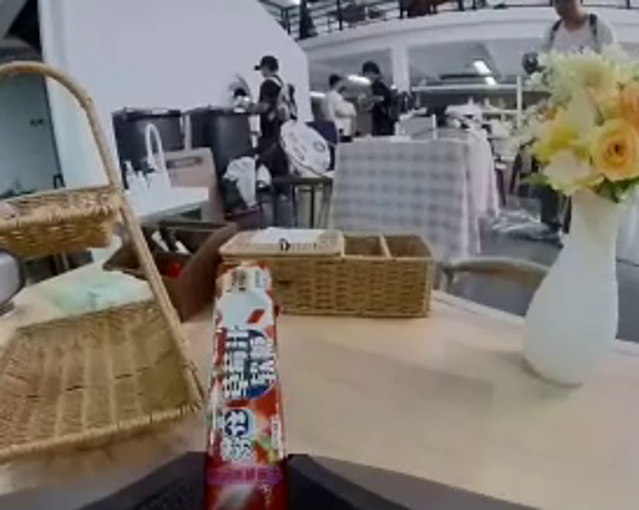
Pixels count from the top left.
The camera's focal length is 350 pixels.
Query: depth of point [195, 90]
In metres, please. Format: JSON
Result: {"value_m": 3.04}
Query: Along the viewing direction, how far away is point [155, 174]? In metres, please. Format: JSON
Result: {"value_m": 1.69}
Query: Which is closer to where the photo was taken from, point [225, 108] or point [314, 476]? Format: JSON
Result: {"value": "point [314, 476]"}
Query: Is point [326, 162] nearer to the camera than point [242, 136], or the other way round? Format: JSON
Result: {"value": "point [326, 162]"}
Query: Report the depth value at point [29, 237]. In metres, please. Format: JSON
Result: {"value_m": 0.19}
Query: Measure point [225, 108] to point [195, 90], straight line. In metres, please. Format: JSON
Result: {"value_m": 0.39}
